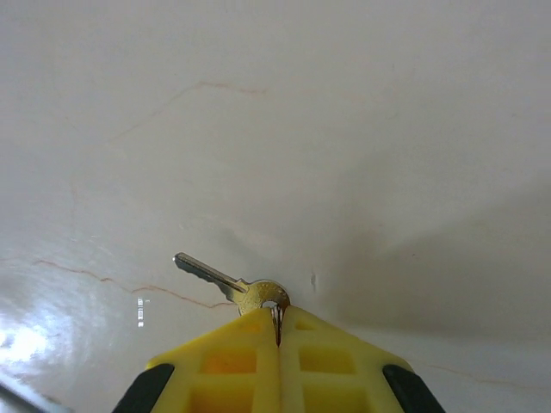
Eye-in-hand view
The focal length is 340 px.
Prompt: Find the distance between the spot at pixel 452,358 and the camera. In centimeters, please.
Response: 8.5

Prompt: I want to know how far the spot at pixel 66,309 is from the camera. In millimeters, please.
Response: 133

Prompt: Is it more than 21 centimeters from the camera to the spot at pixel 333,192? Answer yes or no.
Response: No.

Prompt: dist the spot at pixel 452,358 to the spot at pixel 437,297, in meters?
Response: 0.017

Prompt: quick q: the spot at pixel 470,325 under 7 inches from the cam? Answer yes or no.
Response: Yes.

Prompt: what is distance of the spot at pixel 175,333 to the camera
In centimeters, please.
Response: 11.6

